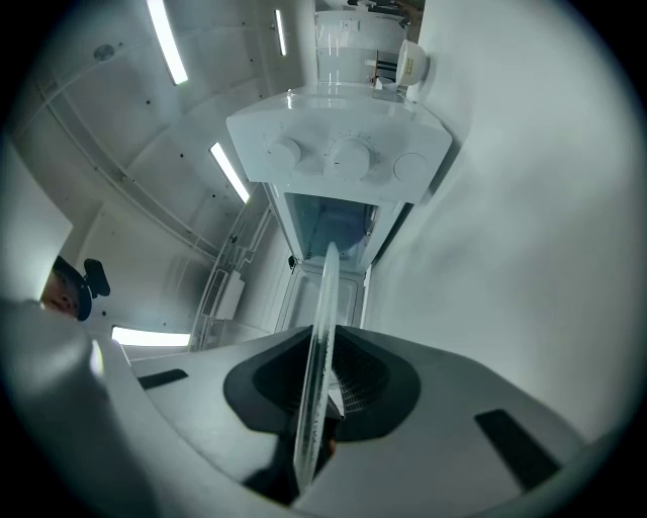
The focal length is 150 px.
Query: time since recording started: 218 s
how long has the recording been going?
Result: 218 s
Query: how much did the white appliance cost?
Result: can't tell from the photo
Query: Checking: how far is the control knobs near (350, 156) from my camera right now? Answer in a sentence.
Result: I'd estimate 0.13 m.
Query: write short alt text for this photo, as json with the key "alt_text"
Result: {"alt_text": "fisheye view of a thin, see-through object held edge-on in front of a white appliance with round dials, in a bright white room"}
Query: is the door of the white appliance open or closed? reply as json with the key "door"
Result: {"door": "open"}
